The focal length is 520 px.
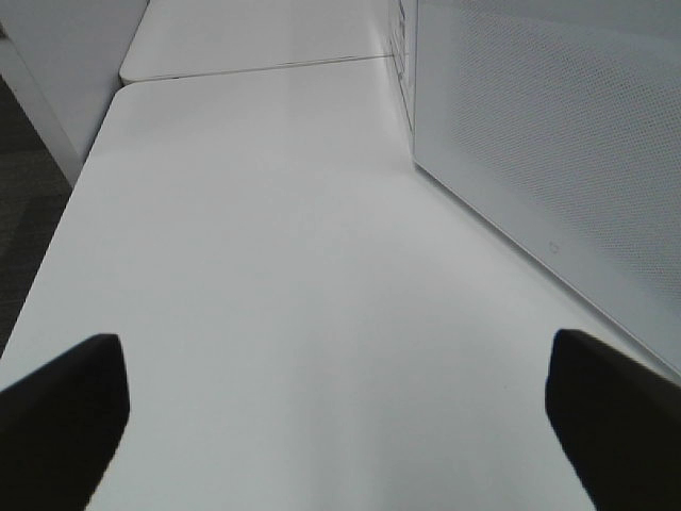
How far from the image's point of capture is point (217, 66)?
71.6cm

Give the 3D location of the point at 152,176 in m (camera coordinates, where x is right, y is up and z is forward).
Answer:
(-0.201, 0.061, 0.570)

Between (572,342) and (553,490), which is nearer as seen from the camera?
(572,342)

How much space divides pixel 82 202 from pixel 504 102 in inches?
16.76

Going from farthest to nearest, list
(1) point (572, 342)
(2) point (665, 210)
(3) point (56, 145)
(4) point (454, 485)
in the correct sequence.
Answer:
(3) point (56, 145) → (4) point (454, 485) → (2) point (665, 210) → (1) point (572, 342)

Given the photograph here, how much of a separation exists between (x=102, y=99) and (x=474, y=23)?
487 mm

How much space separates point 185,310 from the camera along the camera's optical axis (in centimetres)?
44.6

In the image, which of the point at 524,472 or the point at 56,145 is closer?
the point at 524,472

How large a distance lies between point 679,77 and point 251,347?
33.0 centimetres

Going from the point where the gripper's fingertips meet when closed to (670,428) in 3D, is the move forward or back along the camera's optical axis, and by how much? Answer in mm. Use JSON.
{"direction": "back", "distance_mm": 39}

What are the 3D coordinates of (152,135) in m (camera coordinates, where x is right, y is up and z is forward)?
(-0.218, 0.114, 0.620)

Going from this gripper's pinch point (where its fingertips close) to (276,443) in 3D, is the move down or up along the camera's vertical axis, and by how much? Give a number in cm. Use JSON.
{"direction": "down", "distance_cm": 11.3}

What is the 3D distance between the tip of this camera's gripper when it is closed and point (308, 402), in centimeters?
27.7

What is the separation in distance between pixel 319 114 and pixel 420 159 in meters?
0.16

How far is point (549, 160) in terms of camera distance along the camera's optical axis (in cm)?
37.2

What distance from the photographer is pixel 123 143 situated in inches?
24.21

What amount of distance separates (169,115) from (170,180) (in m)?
0.12

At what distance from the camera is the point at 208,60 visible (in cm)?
72.9

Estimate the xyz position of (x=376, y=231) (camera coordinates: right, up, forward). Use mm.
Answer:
(35, 1, 490)

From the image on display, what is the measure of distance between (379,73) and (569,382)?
0.61 metres

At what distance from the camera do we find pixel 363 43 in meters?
0.73

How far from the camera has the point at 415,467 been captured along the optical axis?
346 mm

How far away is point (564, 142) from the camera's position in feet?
1.16

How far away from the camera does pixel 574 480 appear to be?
0.33 m

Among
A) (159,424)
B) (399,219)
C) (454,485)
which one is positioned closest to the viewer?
(454,485)

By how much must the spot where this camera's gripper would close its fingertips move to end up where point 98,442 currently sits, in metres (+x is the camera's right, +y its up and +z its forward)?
(-0.048, -0.011, -0.014)
